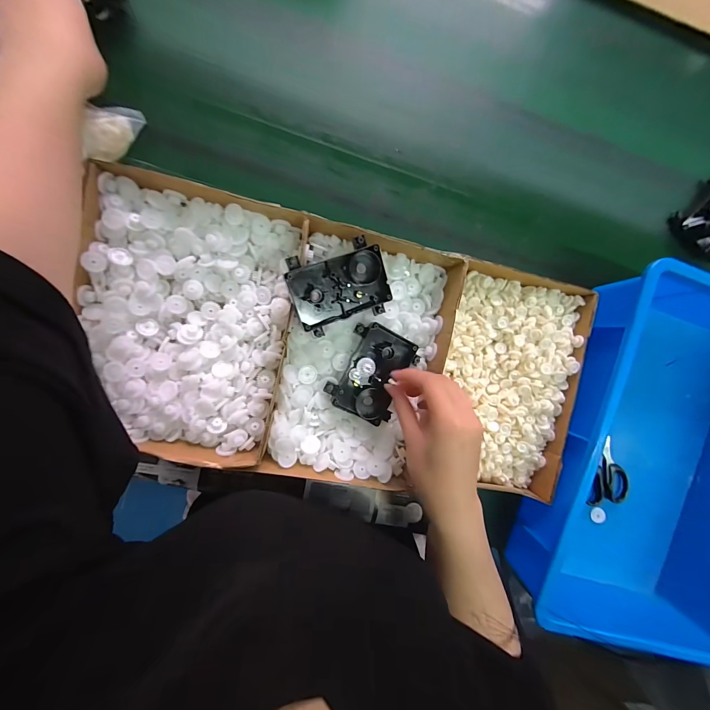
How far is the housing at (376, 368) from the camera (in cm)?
36.1
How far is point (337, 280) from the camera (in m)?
0.319
